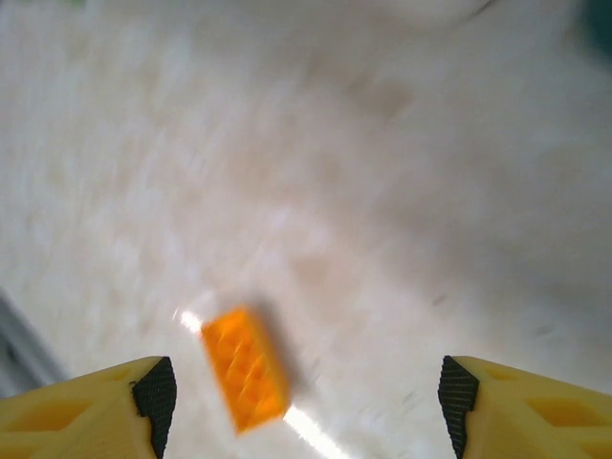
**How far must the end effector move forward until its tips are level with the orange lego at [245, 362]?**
approx. 3.5 inches

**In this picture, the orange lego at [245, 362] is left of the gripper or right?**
left

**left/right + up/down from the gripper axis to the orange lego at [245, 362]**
1.4 inches left, then 3.3 inches down

